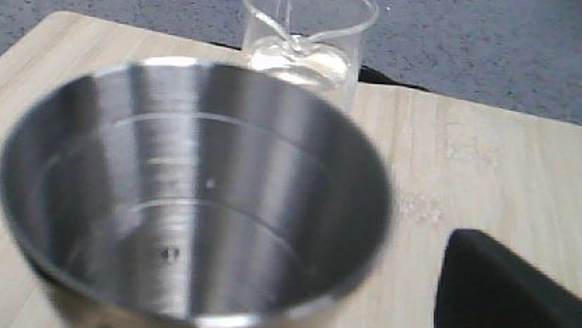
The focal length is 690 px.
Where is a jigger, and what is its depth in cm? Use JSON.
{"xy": [197, 208], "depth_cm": 12.3}
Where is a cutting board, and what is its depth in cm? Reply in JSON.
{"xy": [558, 189], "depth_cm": 27.0}
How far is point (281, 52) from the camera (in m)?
0.25
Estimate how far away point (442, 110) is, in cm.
31.1
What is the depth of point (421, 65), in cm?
38.1
